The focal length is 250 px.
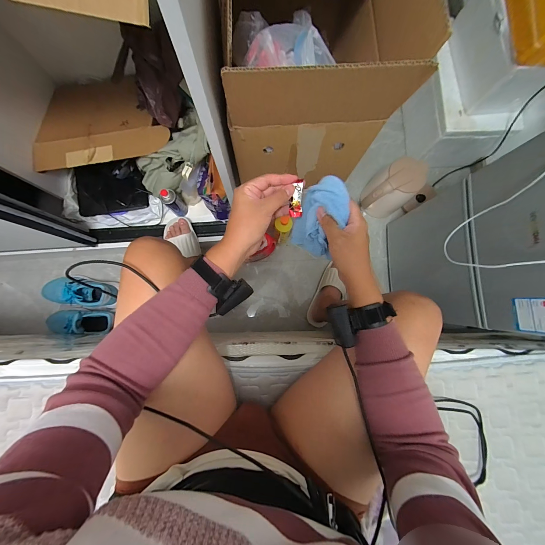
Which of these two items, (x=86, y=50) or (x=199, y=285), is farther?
(x=86, y=50)

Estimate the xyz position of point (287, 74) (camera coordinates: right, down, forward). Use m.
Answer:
(0.017, -0.220, 0.278)

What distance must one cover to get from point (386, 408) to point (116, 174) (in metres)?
1.011

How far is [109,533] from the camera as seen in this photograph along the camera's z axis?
0.628ft

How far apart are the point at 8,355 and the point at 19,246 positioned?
121.5 centimetres

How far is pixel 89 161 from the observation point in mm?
732

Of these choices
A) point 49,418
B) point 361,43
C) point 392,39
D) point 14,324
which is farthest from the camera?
point 14,324

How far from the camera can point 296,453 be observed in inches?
16.96

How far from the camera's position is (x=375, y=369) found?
1.253 feet

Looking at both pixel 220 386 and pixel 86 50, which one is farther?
pixel 86 50

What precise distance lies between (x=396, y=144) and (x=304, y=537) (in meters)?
1.332

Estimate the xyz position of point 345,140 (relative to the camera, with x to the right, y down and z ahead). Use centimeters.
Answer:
(13.1, -23.7, 44.9)

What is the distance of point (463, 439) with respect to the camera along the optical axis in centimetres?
52.7

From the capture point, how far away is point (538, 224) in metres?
0.472

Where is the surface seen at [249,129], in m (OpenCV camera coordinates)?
(-0.036, -0.226, 0.395)

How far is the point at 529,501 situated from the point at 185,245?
106.1cm

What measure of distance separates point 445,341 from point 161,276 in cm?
65.7

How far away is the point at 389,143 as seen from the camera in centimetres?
114.6

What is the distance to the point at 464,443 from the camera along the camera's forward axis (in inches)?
20.66

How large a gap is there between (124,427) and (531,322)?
0.724 meters

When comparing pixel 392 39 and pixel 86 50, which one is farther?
pixel 86 50

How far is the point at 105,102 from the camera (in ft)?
2.691

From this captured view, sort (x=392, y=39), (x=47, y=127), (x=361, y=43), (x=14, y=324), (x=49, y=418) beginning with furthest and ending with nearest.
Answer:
(x=14, y=324)
(x=47, y=127)
(x=361, y=43)
(x=392, y=39)
(x=49, y=418)
